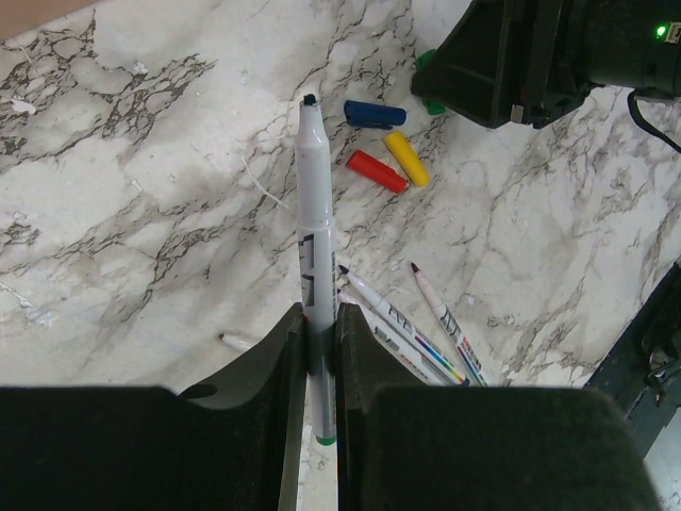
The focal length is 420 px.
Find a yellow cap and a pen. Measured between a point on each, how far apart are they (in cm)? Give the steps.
Yellow cap: at (396, 141), depth: about 26.9 cm
Pen: at (315, 223), depth: about 10.4 cm
Gap across the image: about 7.9 cm
Depth gap = 26.9 - 10.4 = 16.5 cm
Distance = sqrt(gap across the image^2 + depth gap^2) = sqrt(7.9^2 + 16.5^2) = 18.3 cm
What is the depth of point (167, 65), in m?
0.216
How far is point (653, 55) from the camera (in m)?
0.165
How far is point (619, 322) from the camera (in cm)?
39.6
